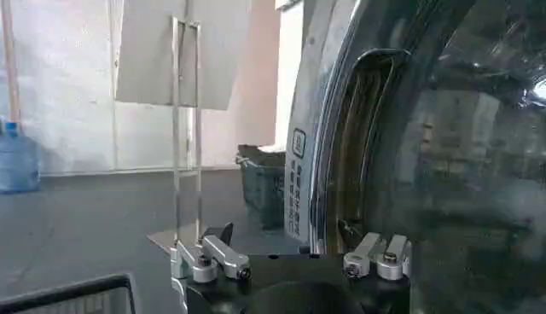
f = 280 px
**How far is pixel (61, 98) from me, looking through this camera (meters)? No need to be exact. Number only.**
2.9

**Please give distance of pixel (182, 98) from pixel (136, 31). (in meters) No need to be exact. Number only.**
0.4

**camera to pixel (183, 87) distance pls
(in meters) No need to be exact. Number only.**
1.4

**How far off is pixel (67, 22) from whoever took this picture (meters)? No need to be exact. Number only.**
2.8

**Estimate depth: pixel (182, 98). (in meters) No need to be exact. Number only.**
1.4

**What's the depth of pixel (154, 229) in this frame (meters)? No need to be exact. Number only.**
1.7

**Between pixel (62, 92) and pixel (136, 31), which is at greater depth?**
pixel (62, 92)

